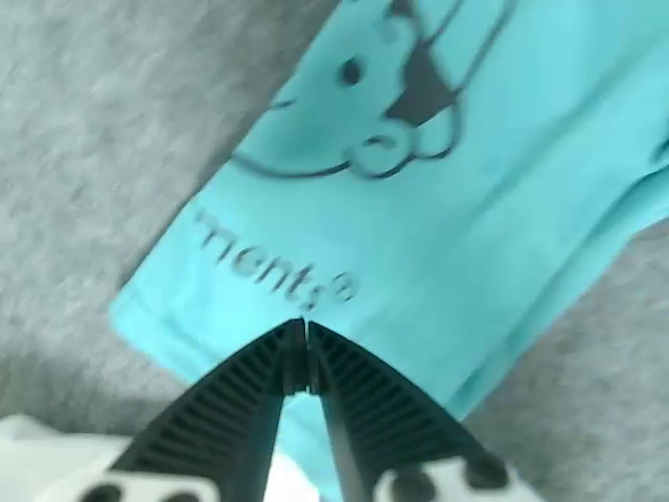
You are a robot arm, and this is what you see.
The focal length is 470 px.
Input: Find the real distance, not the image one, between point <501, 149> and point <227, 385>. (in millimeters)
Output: 142 mm.
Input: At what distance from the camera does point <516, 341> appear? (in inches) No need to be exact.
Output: 8 in.
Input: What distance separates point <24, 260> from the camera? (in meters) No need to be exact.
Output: 0.22 m.
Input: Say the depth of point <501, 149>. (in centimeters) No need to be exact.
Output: 19 cm.
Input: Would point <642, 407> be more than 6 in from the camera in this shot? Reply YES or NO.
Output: YES.
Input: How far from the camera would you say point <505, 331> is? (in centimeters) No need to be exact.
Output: 20 cm.
